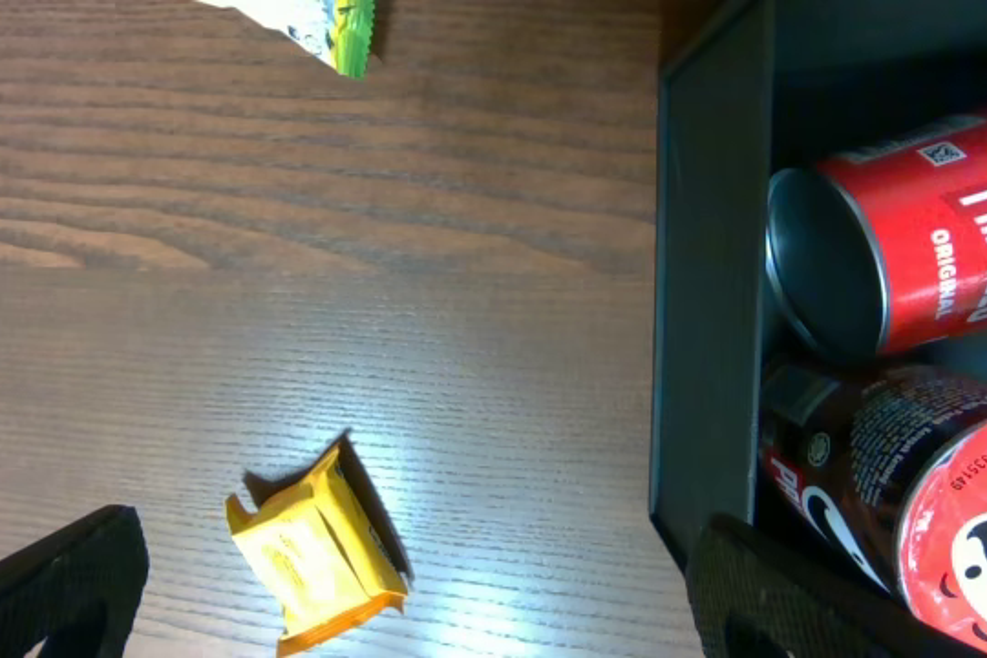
1. If you walked around to the far side and faced the camera, would the yellow packet located at x=307, y=541 be on your left or right relative to the can located at x=880, y=216?
Right.
2. Would it be correct to say the can located at x=880, y=216 sits farther from the lens than the yellow packet located at x=307, y=541?
No.
3. After mirroring the image left-to-right, would the yellow packet located at x=307, y=541 sit to the left or right of the can located at x=880, y=216?
Right.
4. Does reaching the can located at x=880, y=216 with the camera take a longer move than reaching the yellow packet located at x=307, y=541?
No.
5. Were the photo printed and hung upside down on a wall, which of the can located at x=880, y=216 or the yellow packet located at x=307, y=541 would be seen nearer the floor?
The can.
